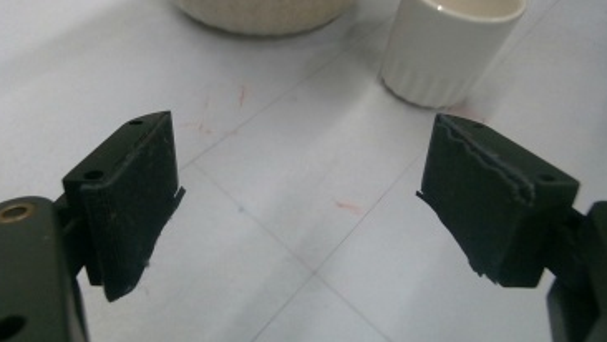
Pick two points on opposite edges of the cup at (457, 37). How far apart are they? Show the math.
True span ≈ 5.7 cm
Opposite edges: (397, 17), (496, 51)
Span in the image = √((496 − 397)² + (51 − 17)²) = 105 px
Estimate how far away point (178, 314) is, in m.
0.160
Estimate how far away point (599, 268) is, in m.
0.061
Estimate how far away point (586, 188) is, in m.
0.209
